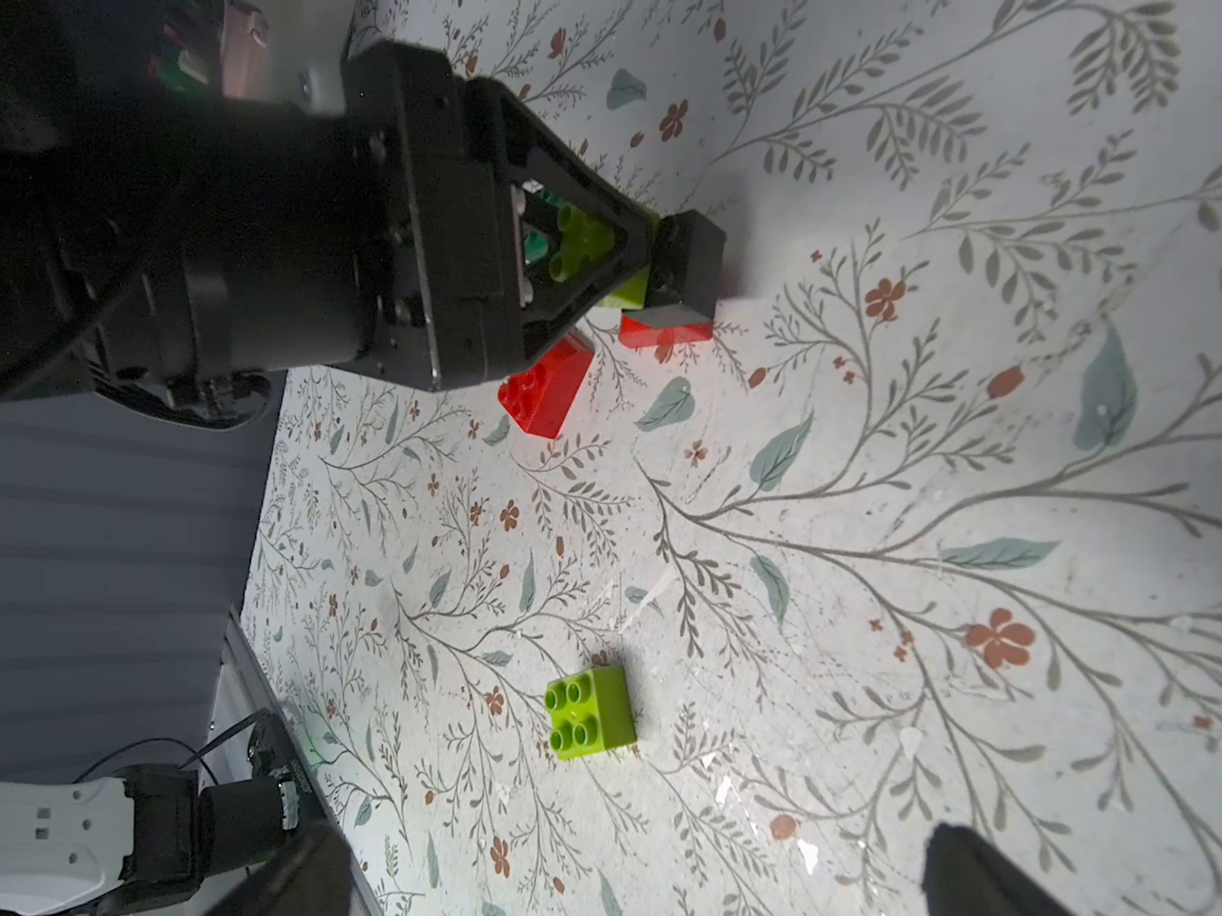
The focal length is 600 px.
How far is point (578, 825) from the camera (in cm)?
27.8
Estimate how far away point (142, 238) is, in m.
0.120
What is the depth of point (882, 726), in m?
0.189
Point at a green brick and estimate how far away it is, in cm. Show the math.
Position in the image: (591, 711)
Endpoints: (551, 720), (629, 702)
Size in the image = sqrt((629 - 551)^2 + (720 - 702)^2) = 80 px
Real size: about 3.6 cm
Depth = focal length * real size / size in the image = 600 * 3.6 / 80 = 27.0 cm
